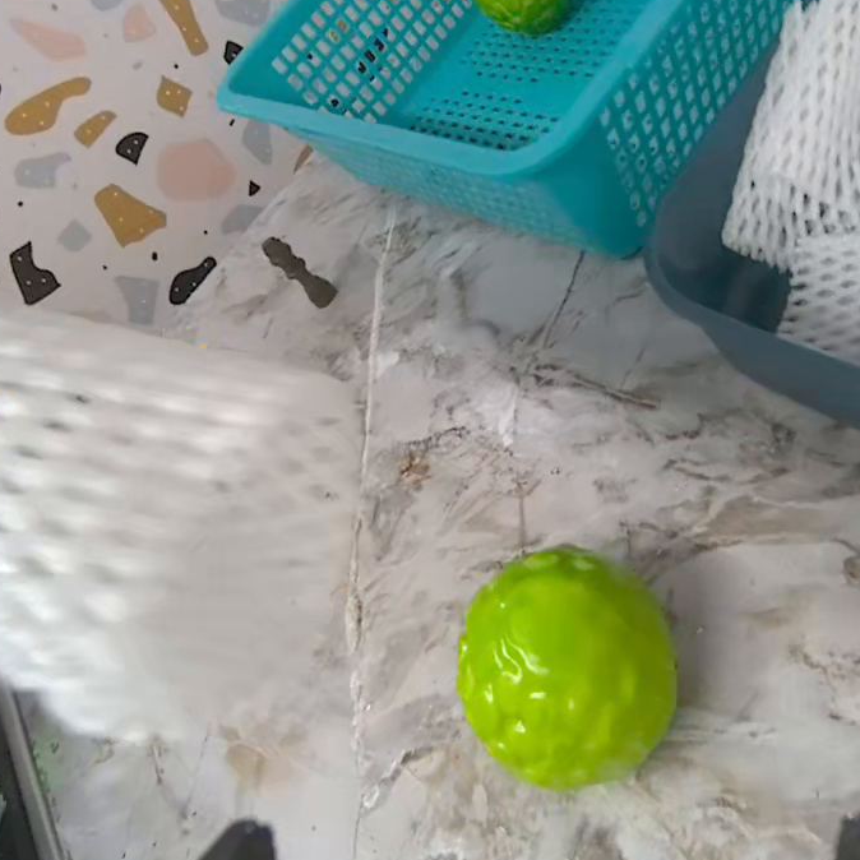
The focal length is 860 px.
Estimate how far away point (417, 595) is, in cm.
39.3
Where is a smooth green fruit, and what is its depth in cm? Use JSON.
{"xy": [569, 657], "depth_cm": 26.5}
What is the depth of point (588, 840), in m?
0.298
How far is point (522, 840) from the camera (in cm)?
30.9
